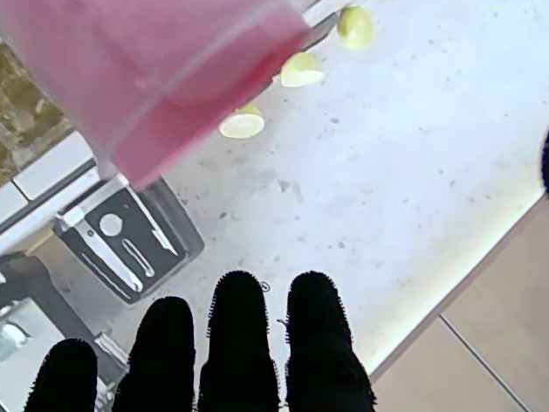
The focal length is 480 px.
In camera coordinates, pixel column 469, row 181 has a depth of 55.0 centimetres.
The real-world distance between pixel column 352, row 319 and pixel column 469, row 181 is approximately 20.6 centimetres.
Looking through the camera, pixel column 372, row 233 is about 51.5 centimetres away.
From where the picture was taken, pixel column 125, row 268 is about 45.2 centimetres away.
Pixel column 115, row 267 lies at roughly 45.1 centimetres from the camera.
The camera sees pixel column 548, row 238 at a depth of 56.1 centimetres.
Between pixel column 128, row 204 and pixel column 372, row 233, the distance is 25.4 centimetres.
